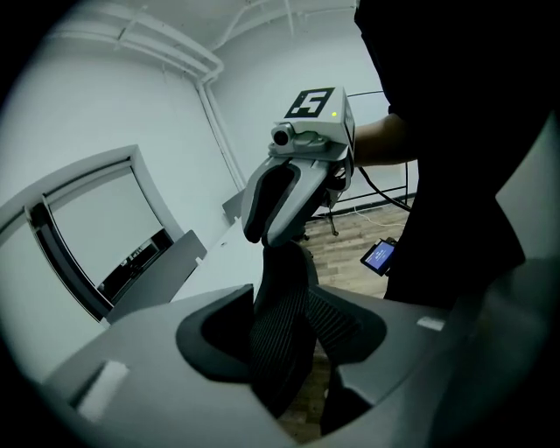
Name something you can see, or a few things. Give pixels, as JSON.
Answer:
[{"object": "office chair", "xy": [282, 302]}]

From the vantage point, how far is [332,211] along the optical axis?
2.154 meters

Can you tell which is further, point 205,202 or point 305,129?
point 205,202

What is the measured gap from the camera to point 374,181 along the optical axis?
5.695 feet

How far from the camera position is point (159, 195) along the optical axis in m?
0.778

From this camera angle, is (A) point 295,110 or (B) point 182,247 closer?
(A) point 295,110

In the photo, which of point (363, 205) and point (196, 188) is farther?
point (363, 205)

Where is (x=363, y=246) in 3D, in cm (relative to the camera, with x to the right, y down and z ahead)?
(102.3, 31.2, 144.3)

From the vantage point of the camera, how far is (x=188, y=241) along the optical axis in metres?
0.870

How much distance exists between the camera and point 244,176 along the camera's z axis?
1930 mm

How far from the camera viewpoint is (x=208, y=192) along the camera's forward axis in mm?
1277

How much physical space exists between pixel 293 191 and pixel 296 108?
0.128 m

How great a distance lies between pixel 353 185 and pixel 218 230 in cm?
199.9

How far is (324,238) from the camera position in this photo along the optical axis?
72.79 inches

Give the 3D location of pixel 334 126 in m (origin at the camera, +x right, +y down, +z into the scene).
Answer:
(0.060, -0.104, 0.121)

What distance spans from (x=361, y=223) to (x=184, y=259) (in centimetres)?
215.6

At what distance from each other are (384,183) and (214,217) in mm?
2416

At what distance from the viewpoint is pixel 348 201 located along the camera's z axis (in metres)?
2.028
